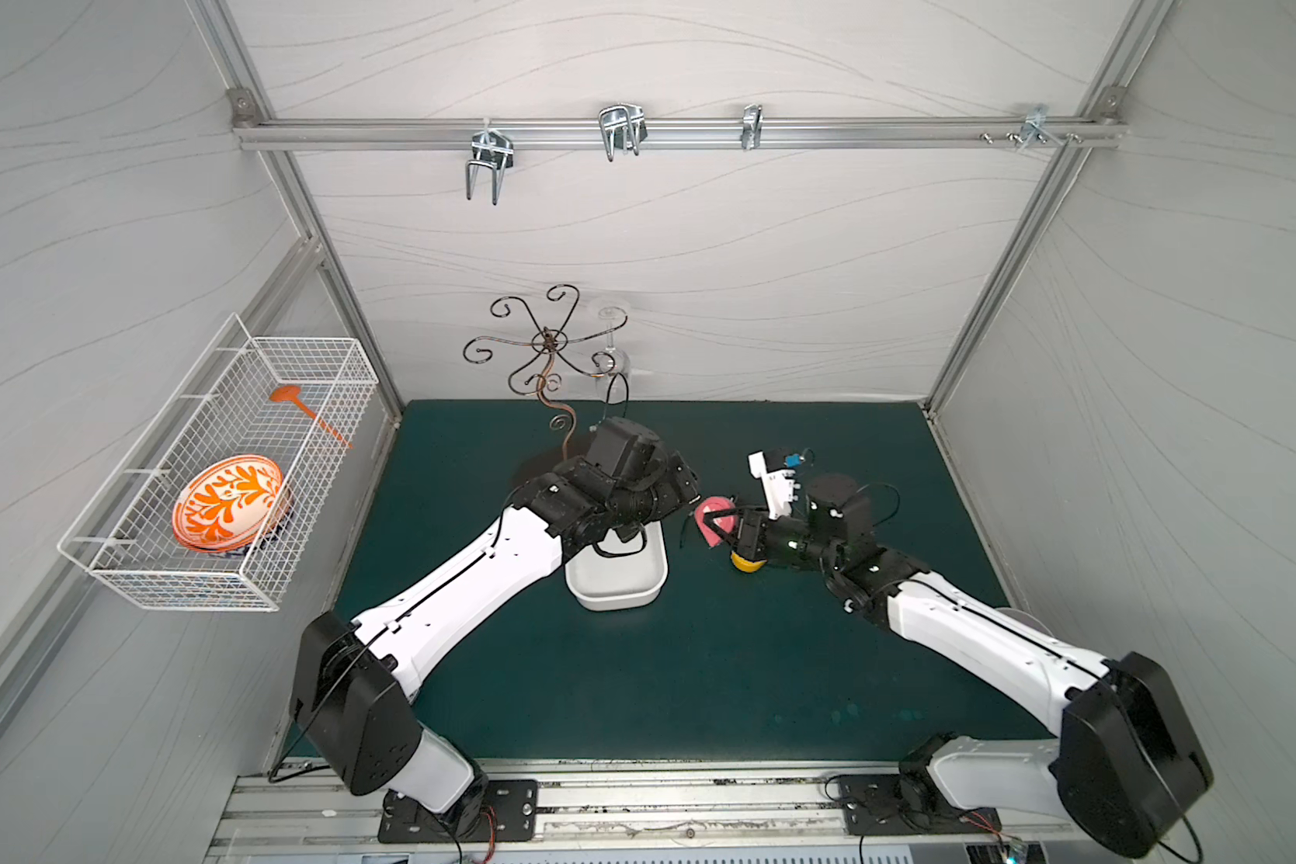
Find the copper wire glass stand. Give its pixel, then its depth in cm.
(552, 345), 88.2 cm
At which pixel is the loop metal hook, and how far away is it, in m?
(622, 126), 0.781 m
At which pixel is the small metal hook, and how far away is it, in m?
(751, 129), 0.800 m
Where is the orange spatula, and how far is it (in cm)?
(289, 393), 79.4 cm
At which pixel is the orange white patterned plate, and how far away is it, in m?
(220, 499), 0.644 m
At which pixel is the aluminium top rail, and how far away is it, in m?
(465, 133), 0.795 m
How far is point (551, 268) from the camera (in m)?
1.021
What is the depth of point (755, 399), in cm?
126.6
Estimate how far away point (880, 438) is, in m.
1.203
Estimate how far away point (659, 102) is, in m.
0.808
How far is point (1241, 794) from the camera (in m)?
0.645
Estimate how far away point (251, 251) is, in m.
0.826
